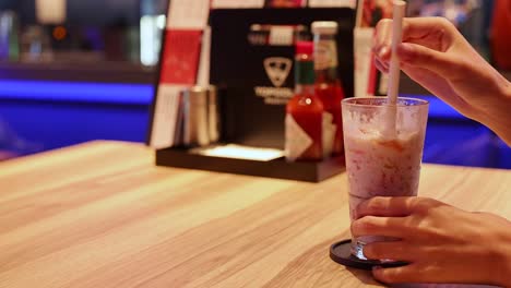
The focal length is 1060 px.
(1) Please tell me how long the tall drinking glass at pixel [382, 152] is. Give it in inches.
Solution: 6.5
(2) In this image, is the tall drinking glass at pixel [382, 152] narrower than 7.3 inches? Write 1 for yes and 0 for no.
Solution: 1
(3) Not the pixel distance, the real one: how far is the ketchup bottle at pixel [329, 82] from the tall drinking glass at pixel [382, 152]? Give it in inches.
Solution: 17.7
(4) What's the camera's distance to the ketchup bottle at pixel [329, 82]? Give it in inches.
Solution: 58.9
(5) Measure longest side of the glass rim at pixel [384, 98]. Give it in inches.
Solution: 3.4
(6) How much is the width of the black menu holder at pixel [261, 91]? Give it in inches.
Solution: 10.4
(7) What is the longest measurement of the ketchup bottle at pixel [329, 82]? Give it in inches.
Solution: 7.5
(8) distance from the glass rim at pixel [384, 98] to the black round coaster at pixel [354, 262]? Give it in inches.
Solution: 6.7
